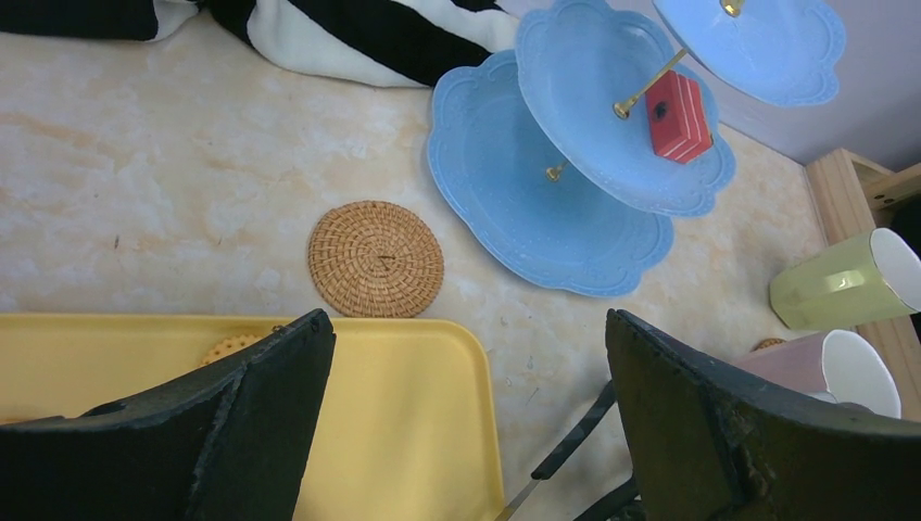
Is the strip of image to the left of the yellow-green cup at (852, 287) narrower than the strip to its right?
=> no
If this photo were cut into a left photo and a right photo, which one, left or right, would the yellow-green cup at (852, 287) mostly fit into?
=> right
Are both of these false from the camera's view: 'the pink cup at (839, 355) is left of the gripper' and 'the gripper is right of the pink cup at (839, 355)'?
=> yes
